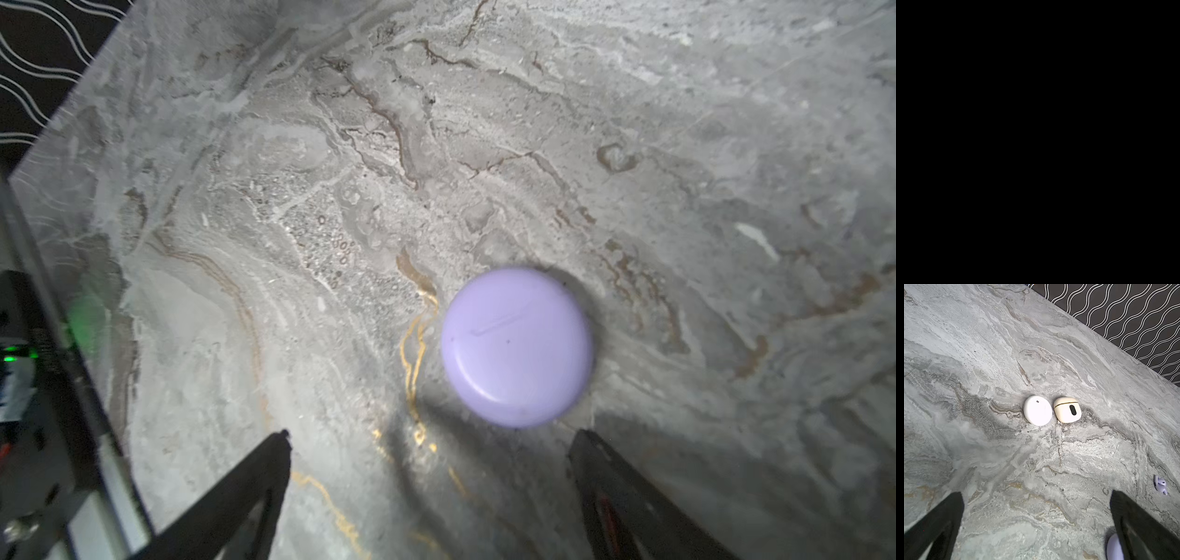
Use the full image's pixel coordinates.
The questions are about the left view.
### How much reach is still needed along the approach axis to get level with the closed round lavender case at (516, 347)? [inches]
0.6 in more.

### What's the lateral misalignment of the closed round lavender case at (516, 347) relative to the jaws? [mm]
It's 28 mm right.

